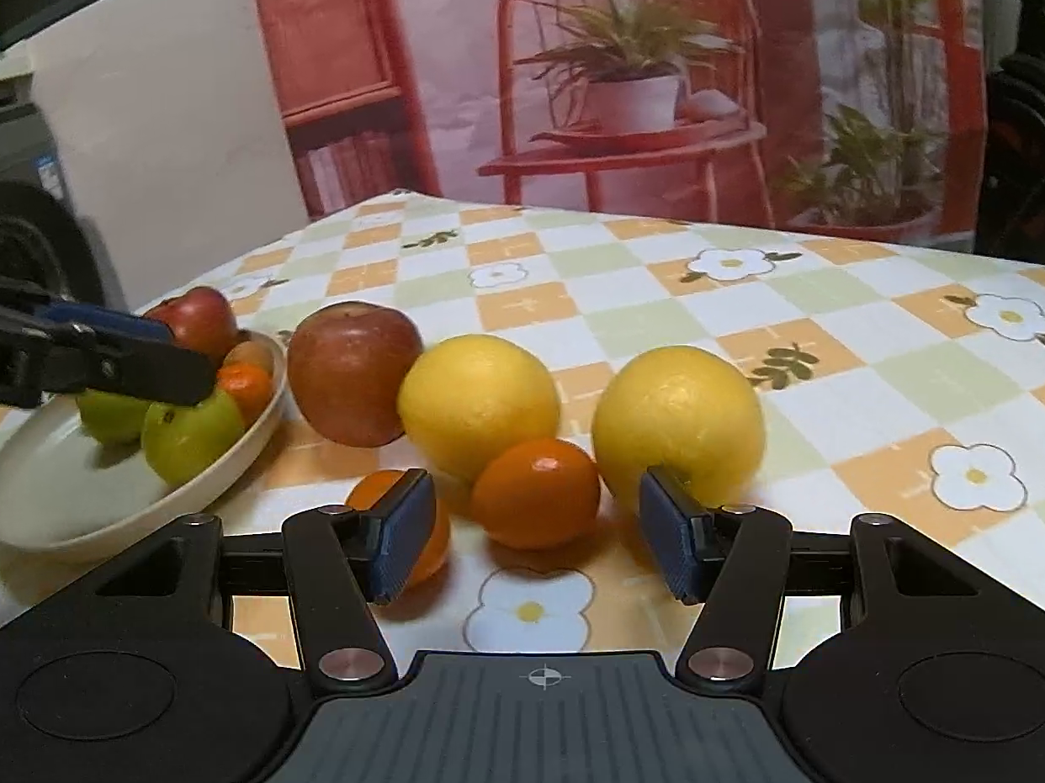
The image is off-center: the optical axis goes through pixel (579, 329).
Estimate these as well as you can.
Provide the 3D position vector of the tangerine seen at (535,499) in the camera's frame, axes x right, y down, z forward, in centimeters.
-0.1, 5.0, 18.5
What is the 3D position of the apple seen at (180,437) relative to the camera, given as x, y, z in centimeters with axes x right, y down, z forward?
-14.4, 4.2, 22.2
